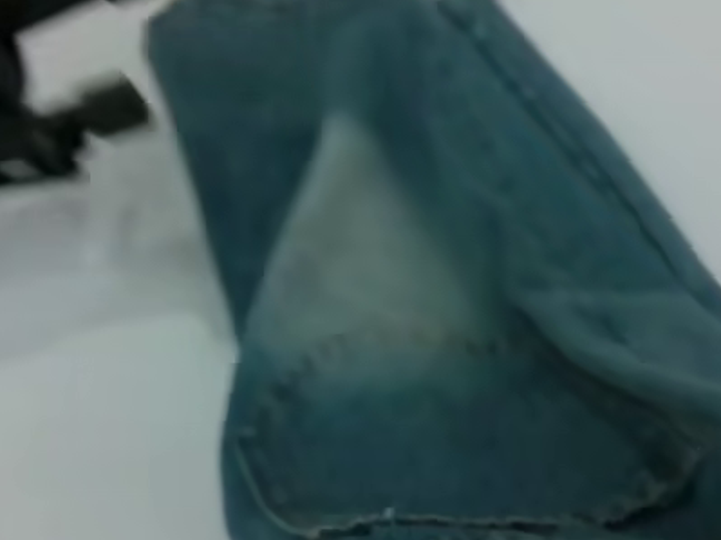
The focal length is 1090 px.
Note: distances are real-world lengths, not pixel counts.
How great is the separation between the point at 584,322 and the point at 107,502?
20.4cm

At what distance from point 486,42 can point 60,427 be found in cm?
26.0

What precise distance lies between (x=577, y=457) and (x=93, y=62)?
0.408 meters

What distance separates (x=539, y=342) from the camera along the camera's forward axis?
411mm

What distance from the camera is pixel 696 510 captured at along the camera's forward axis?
0.344 metres

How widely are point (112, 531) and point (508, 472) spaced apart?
0.531 ft

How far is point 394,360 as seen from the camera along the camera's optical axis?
42.3cm

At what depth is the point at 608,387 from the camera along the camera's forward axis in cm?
38.5

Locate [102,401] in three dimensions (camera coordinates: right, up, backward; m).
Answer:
(-0.113, -0.058, -0.481)

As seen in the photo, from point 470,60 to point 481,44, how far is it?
15 mm

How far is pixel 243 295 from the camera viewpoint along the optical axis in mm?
480

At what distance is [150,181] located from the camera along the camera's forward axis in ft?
1.865

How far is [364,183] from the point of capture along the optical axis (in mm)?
483

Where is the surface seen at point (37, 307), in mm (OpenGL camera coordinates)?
(-155, -18, -534)

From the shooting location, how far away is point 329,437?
0.408 meters

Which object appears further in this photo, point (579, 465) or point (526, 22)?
point (526, 22)

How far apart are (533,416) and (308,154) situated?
0.176 m

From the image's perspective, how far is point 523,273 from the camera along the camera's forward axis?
0.429m

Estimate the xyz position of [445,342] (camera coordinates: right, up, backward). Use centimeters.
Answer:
(3.3, -2.8, -42.5)
